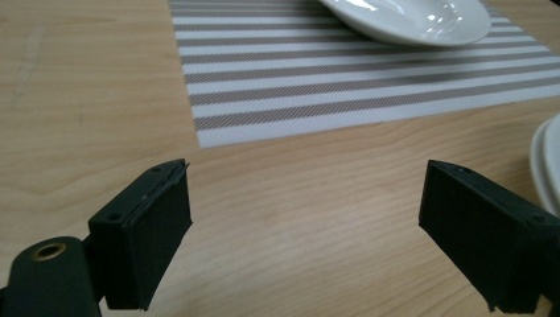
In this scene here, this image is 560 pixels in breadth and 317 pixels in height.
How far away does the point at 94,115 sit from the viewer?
0.580ft

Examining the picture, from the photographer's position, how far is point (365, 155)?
200 millimetres

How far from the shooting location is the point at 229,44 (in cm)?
24.5

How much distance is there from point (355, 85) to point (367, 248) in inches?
5.62

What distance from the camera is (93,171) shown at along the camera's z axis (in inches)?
6.12

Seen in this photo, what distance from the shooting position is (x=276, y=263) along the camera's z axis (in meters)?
0.146

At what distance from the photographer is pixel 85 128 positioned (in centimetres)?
17.0

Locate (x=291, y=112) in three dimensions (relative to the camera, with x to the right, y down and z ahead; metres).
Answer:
(0.008, -0.034, 0.210)

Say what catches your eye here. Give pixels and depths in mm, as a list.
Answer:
- mat (317,79): 239 mm

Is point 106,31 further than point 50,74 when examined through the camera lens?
Yes

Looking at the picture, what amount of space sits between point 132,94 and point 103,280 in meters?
0.158

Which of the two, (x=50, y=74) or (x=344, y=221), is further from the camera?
(x=50, y=74)

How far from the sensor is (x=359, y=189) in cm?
18.2

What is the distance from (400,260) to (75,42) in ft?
0.873

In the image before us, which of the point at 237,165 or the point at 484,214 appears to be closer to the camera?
the point at 484,214

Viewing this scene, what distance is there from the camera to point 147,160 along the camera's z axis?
0.544ft

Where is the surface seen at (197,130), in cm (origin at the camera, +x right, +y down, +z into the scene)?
(-5.3, -1.9, 18.5)

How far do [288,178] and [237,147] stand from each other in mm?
39
